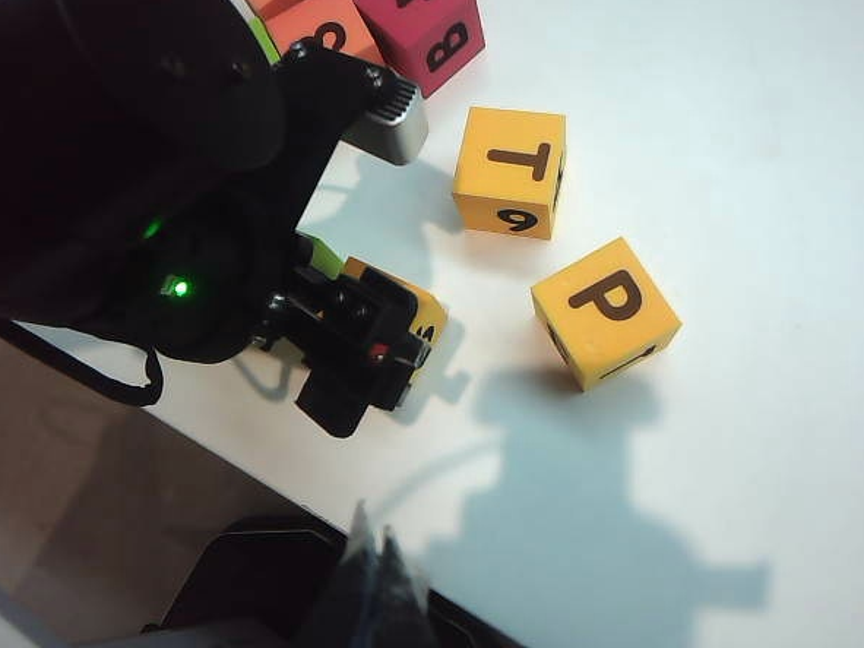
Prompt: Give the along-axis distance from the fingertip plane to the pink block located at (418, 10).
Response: About 33.5cm.

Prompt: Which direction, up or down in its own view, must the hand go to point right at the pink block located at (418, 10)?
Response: Up.

